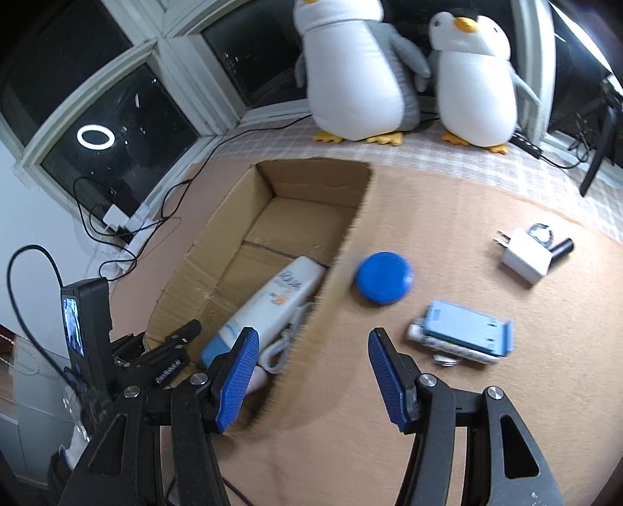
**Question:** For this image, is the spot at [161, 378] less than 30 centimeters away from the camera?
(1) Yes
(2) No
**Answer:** 1

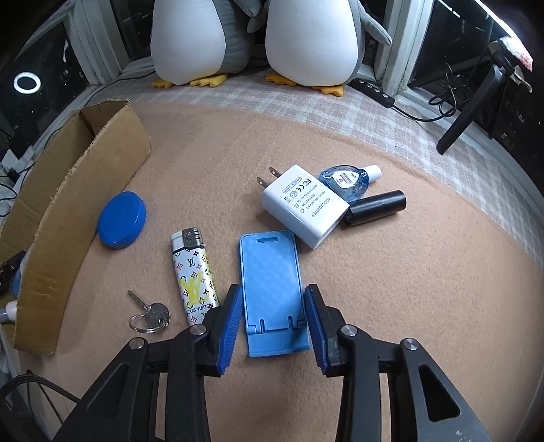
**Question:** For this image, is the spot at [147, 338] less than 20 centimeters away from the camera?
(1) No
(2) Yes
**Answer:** 2

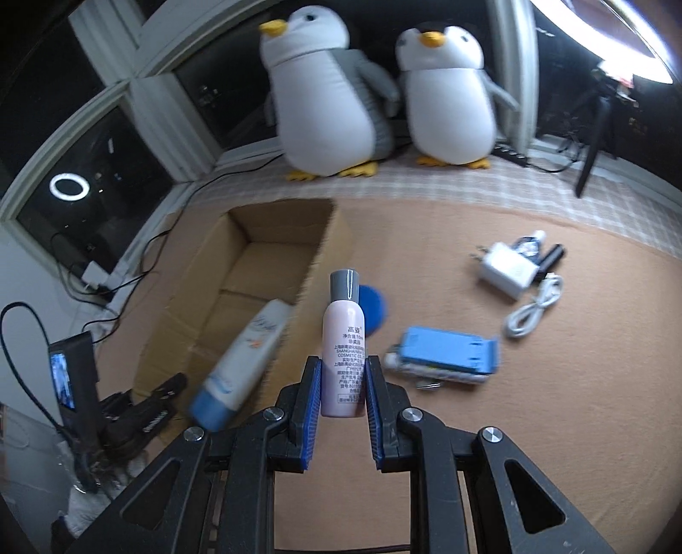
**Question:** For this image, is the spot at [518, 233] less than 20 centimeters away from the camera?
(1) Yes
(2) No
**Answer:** 2

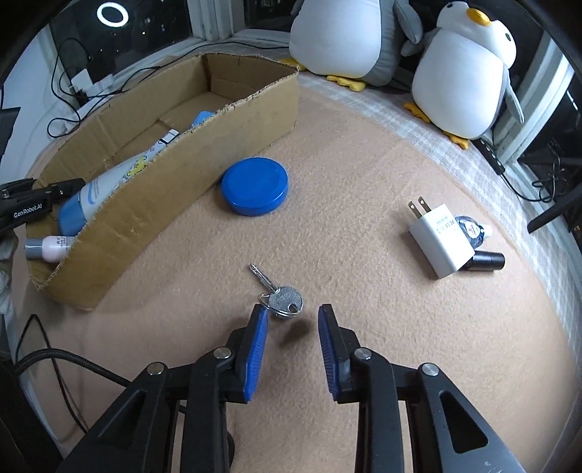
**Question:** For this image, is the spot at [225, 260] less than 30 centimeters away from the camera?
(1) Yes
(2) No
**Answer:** 1

